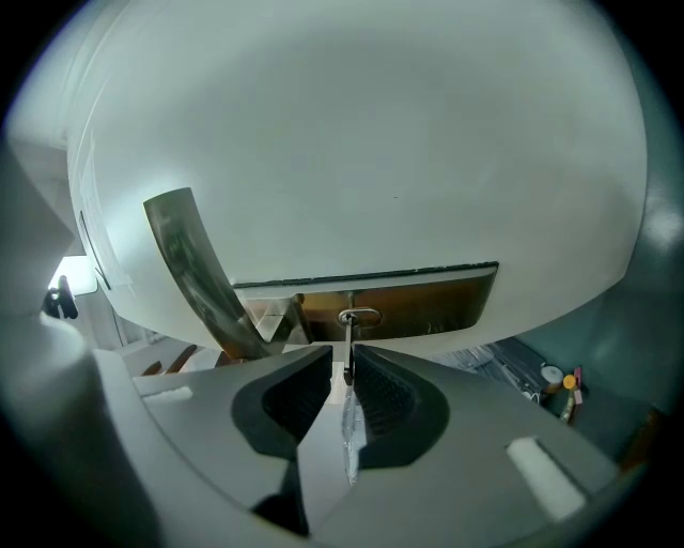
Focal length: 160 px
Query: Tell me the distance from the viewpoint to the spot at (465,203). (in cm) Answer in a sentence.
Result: The depth is 8.4 cm.
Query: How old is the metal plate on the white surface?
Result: Can't tell from the photo
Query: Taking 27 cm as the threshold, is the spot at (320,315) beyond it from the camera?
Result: No
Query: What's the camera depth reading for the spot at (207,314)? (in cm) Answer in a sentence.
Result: Its depth is about 8.3 cm.
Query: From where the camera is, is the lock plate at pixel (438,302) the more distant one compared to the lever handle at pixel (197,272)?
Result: Yes
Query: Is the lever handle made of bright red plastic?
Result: No, it's shiny and metallic
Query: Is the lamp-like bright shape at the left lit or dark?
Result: Lit
